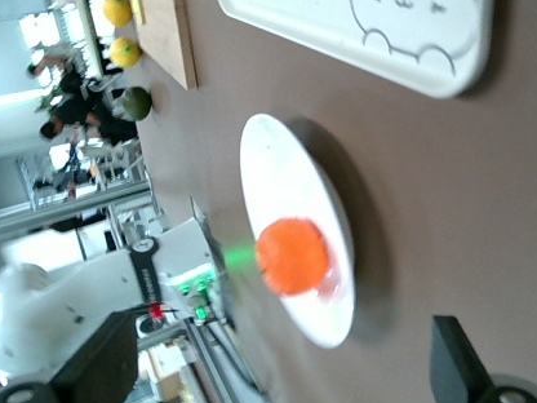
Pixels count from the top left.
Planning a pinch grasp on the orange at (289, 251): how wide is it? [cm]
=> 6.1 centimetres
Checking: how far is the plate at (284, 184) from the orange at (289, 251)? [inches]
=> 3.5 inches
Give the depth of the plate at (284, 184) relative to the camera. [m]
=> 0.510 metres
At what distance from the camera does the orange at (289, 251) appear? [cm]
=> 44.1 centimetres
